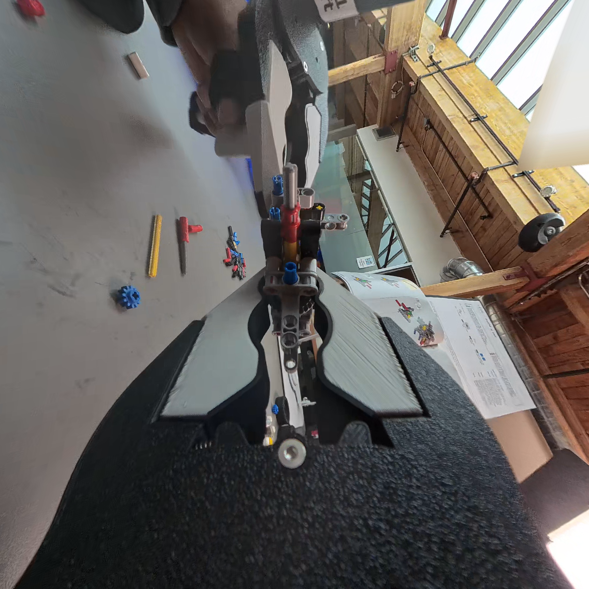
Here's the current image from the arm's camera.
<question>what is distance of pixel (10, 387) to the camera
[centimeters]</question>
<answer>8.7 cm from the camera.</answer>
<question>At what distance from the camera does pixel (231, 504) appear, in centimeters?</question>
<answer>The camera is 4.5 cm from pixel (231, 504).</answer>
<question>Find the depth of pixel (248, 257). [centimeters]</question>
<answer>43.0 cm.</answer>
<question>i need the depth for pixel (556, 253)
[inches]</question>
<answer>About 86.9 in.</answer>
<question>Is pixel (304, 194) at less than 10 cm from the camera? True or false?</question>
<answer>False.</answer>
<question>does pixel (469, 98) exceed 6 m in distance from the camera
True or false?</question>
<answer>False.</answer>
